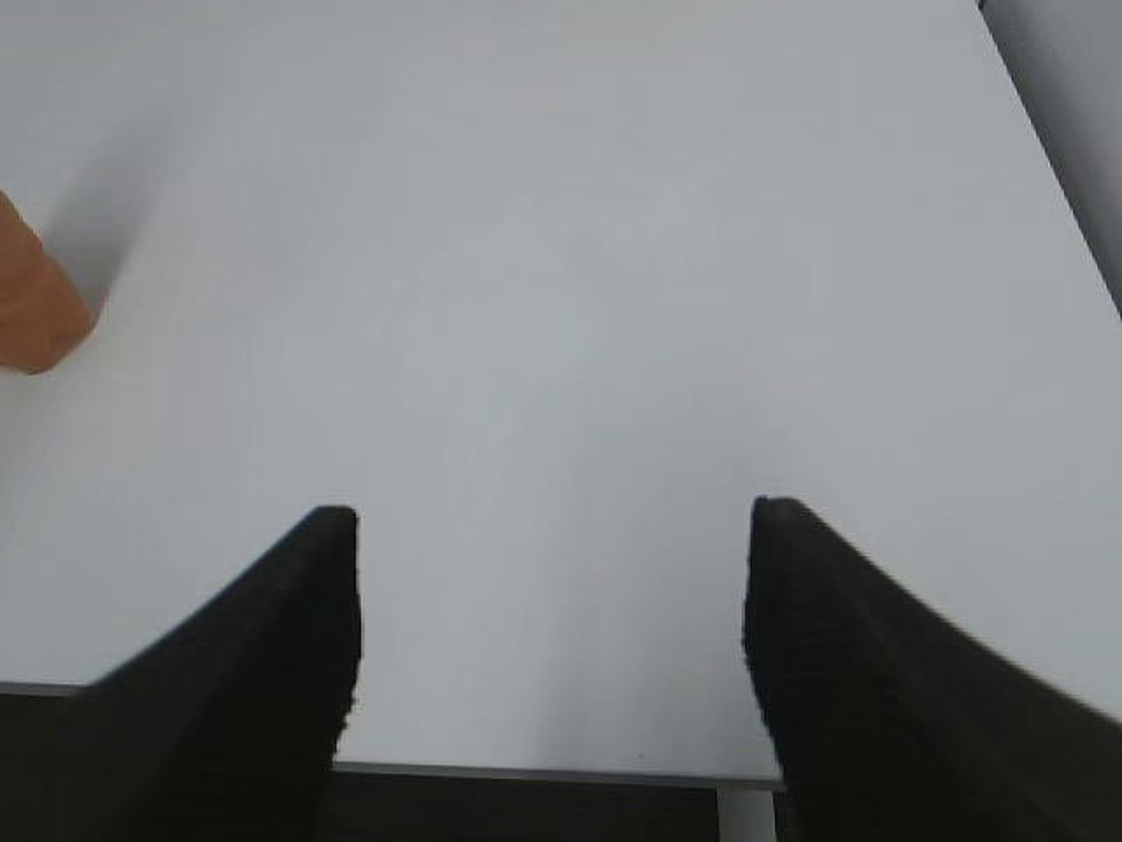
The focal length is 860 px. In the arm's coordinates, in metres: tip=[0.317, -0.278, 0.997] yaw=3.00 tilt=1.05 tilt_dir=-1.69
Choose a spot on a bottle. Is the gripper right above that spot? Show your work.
Bottle: pixel (32, 307)
Going straight down, the gripper lands: below the image
Offset right in the image ≈ -0.260 m
Offset up in the image ≈ 0.237 m
Image right, in the arm's axes = (cos(yaw), sin(yaw)) = (cos(3.00), sin(3.00)) = (-0.990, 0.141)
Image up, in the arm's axes = (-sin(yaw), cos(yaw)) = (-0.141, -0.990)
Move = offset right × image right + offset up × image up = -0.260 × (-0.990, 0.141) + 0.237 × (-0.141, -0.990) = (0.224, -0.271) m
New position = tip + move = (0.317, -0.278) + (0.224, -0.271) = (0.541, -0.549) m
Length of the move = √(0.224² + (-0.271)²) = 0.352 m
Lined up (within 0.02 m)? 0.352 ≥ 0.02, so no
